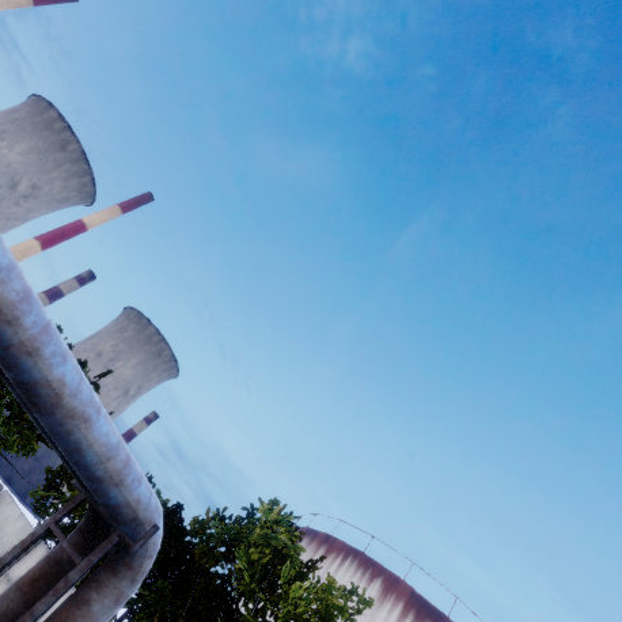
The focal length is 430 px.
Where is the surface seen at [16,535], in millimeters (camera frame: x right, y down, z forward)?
(-8067, 6106, 12585)

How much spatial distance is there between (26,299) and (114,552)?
3795mm

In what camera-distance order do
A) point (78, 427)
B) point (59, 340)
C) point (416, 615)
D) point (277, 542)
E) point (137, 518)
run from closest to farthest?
point (59, 340) → point (78, 427) → point (137, 518) → point (277, 542) → point (416, 615)

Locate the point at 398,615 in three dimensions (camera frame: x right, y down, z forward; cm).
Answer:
(1267, 4317, 6477)

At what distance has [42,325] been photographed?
430 centimetres

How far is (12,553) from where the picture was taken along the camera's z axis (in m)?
5.85

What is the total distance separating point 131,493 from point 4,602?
2.24 meters

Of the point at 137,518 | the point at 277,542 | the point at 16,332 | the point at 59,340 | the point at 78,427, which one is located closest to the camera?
the point at 16,332

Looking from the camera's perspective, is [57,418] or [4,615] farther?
[4,615]

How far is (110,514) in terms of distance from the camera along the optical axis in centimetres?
562

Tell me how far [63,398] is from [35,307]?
100 centimetres

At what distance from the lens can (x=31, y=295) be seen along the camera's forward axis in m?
4.20

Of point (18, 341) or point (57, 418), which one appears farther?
point (57, 418)

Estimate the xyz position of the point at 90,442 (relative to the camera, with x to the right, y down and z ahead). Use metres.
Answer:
(-2.43, 1.42, 4.96)

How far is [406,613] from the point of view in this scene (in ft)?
213

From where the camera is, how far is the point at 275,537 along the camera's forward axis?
11138 millimetres

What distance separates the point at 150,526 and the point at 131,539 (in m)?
0.27

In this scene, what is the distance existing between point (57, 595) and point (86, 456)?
172cm

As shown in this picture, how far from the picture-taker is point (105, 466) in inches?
204

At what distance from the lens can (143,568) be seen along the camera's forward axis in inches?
237

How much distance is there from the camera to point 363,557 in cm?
7173

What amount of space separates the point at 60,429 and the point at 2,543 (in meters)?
10.8
